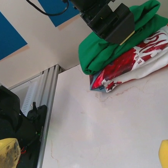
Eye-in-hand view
Along the gripper's forward direction, how far do the fingertips have left to the folded red t-shirt at (137, 57), in centimeters?
24.3 cm.
Straight-line distance, gripper fingertips to the folded green t-shirt at (97, 57), in centimeters?
25.1 cm.
left or right for the folded red t-shirt at (137, 57)
Right.
